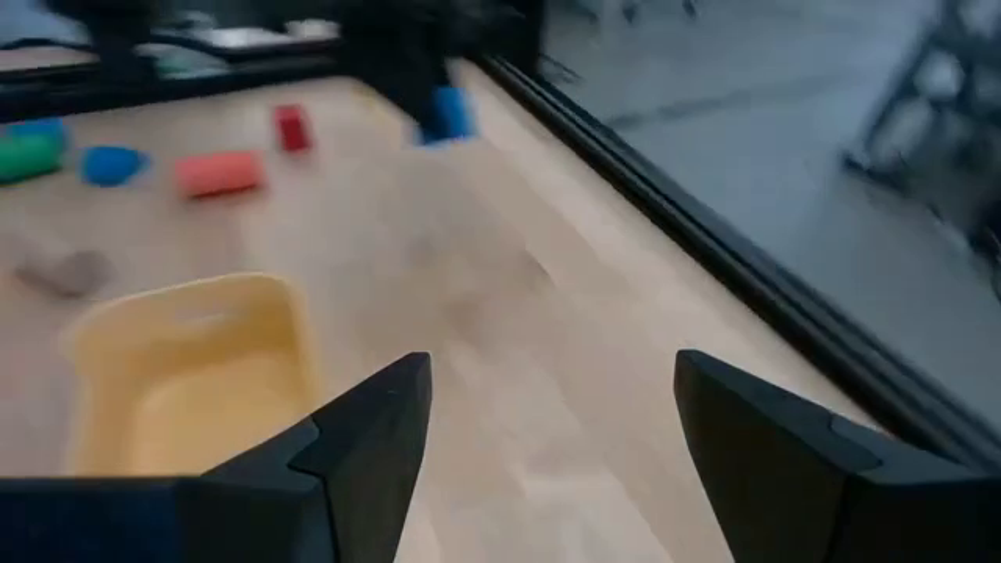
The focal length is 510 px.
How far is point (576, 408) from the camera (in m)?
0.29
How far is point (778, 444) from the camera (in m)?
0.07
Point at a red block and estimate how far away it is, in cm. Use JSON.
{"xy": [290, 116], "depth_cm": 44.4}
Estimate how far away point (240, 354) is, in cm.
28.7
